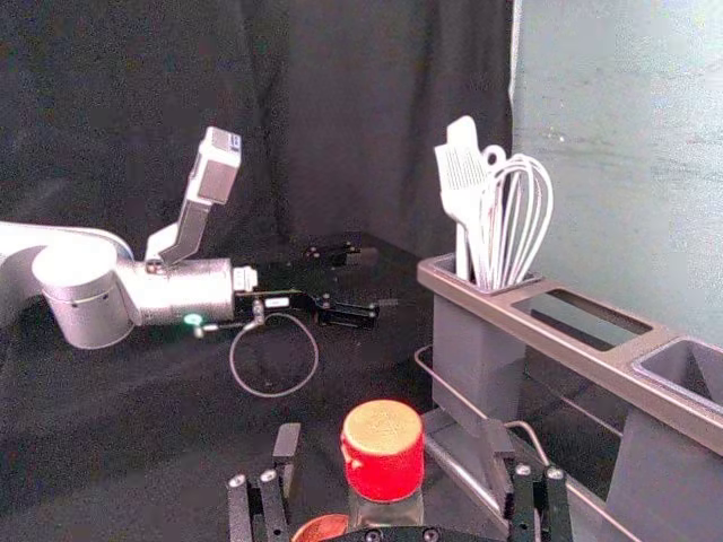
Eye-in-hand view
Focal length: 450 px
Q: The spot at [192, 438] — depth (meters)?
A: Approx. 0.395 meters.
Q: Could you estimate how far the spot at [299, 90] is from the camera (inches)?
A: Approx. 30.6 inches.
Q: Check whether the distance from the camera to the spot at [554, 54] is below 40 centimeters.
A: Nope.
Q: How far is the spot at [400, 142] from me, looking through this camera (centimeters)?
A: Approx. 88.2 centimeters.
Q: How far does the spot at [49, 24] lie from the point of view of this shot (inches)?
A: Approx. 23.9 inches.
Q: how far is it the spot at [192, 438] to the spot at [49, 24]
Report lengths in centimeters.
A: Approx. 60.1 centimeters.
